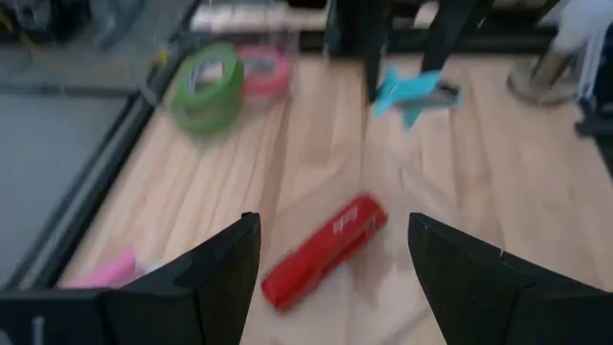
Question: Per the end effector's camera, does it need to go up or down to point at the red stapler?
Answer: down

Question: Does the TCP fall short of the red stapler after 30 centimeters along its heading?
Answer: No.

